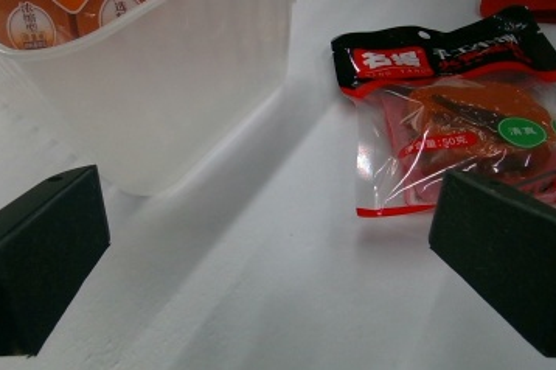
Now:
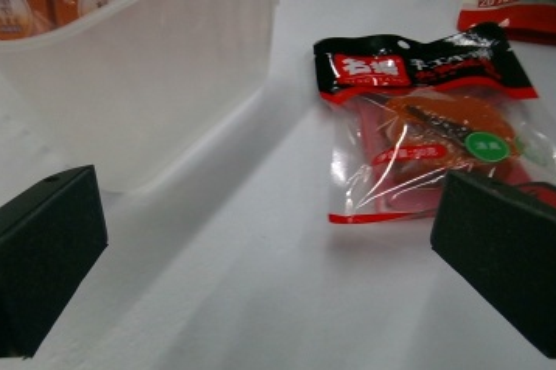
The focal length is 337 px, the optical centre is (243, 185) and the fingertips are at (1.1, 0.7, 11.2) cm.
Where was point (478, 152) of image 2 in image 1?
[512, 138]
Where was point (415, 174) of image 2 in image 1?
[445, 164]
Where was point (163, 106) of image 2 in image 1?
[185, 109]
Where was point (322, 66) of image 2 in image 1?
[341, 61]
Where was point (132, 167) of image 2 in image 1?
[157, 170]
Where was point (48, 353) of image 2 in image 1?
[85, 354]
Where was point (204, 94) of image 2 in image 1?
[225, 95]
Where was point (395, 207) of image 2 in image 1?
[425, 199]
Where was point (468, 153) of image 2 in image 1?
[501, 139]
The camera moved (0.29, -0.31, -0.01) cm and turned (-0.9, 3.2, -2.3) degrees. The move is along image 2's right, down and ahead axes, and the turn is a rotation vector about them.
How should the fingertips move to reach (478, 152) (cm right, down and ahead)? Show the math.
Same point in image 1: (512, 138)
Lens distortion: small
With the camera's turn undone = (512, 138) rotated by (0.9, -3.2, 2.3) degrees = (485, 145)
Disparity in x = 485 - 478 = 7 px, too small to triangulate
Depth ≈ 14.5 cm
Right of the camera = (x - centre x) * depth / focal length = (478 - 243) * 14.5 / 337 = 10.1 cm
Down from the camera = (y - centre y) * depth / focal length = (152 - 185) * 14.5 / 337 = -1.4 cm
Offset = (right, down, depth) - fingertips = (10.1, -1.4, 14.5) - (1.1, 0.7, 11.2) = (9.0, -2.1, 3.3) cm
Would closing now pinch that exact spot? no
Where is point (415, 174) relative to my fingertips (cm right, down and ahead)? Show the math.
Same point in image 1: (445, 164)
Lens distortion: small
With the camera's turn undone = (445, 164) rotated by (0.9, -3.2, 2.3) degrees = (421, 167)
Disparity in y = 167 - 174 = -7 px, too small to triangulate
Depth ≈ 15.5 cm
Right of the camera = (x - centre x) * depth / focal length = (415 - 243) * 15.5 / 337 = 7.9 cm
Down from the camera = (y - centre y) * depth / focal length = (174 - 185) * 15.5 / 337 = -0.5 cm
Offset = (right, down, depth) - fingertips = (7.9, -0.5, 15.5) - (1.1, 0.7, 11.2) = (6.8, -1.2, 4.3) cm
Would closing now pinch that exact spot? no
